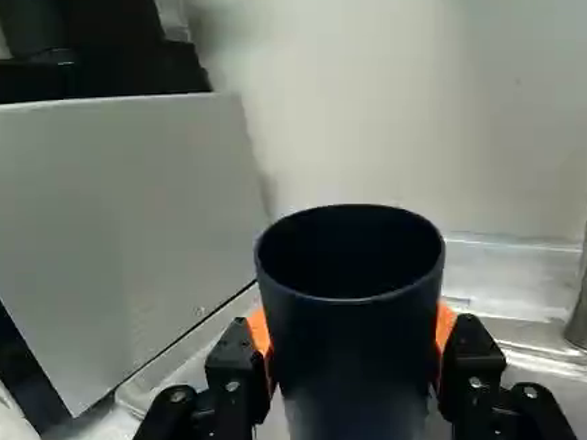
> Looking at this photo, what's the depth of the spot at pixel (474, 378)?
around 10.8 cm
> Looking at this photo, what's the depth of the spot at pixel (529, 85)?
around 36.3 cm
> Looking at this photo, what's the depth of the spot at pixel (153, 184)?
around 41.6 cm
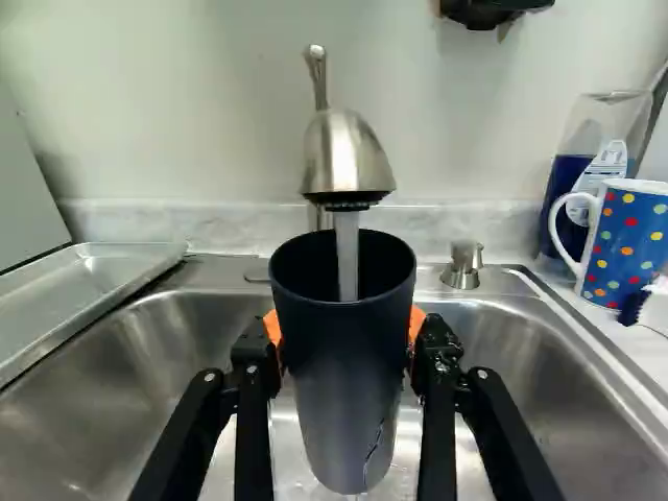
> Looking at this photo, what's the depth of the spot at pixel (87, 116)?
around 41.1 cm
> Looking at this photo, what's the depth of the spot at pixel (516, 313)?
around 29.1 cm
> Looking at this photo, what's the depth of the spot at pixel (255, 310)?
around 35.8 cm
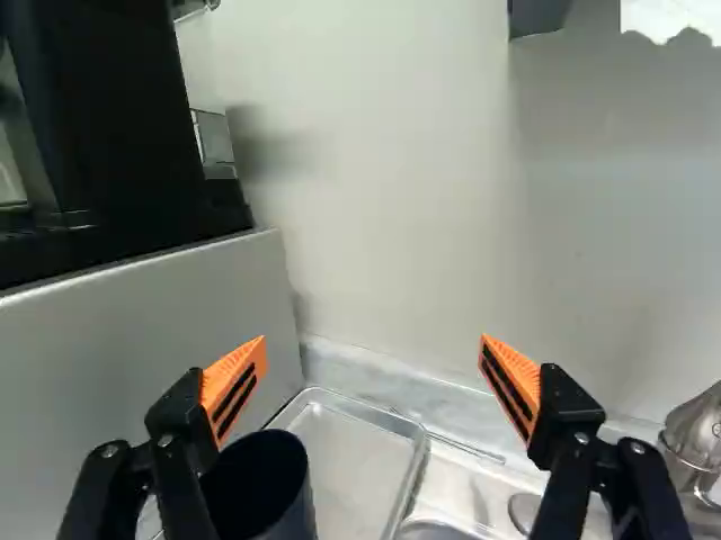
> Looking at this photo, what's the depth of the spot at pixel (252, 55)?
around 40.3 cm
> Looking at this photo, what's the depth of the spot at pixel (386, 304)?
around 44.2 cm
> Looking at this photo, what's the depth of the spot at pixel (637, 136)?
around 25.7 cm
